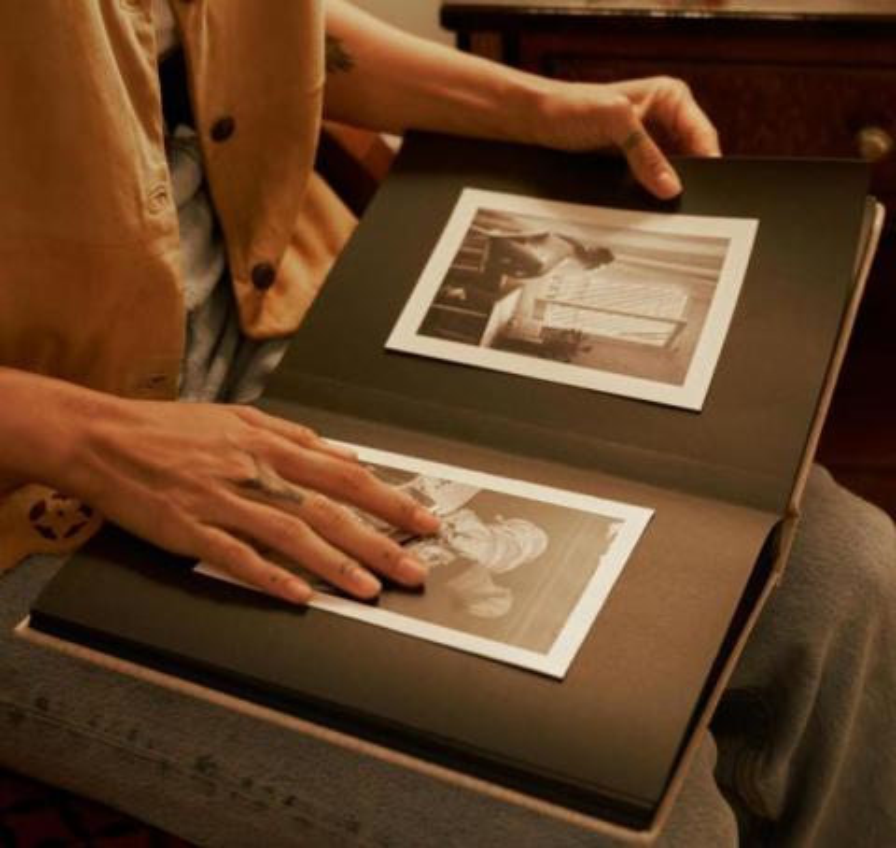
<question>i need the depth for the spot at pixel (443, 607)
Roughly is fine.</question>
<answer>~33 inches</answer>
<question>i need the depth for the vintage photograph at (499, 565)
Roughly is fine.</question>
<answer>~34 inches</answer>
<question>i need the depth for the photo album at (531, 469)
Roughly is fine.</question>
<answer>~37 inches</answer>
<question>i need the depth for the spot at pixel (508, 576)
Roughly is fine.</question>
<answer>~34 inches</answer>
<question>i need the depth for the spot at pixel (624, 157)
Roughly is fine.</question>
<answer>~43 inches</answer>
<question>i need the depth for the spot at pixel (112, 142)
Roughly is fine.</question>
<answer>~38 inches</answer>
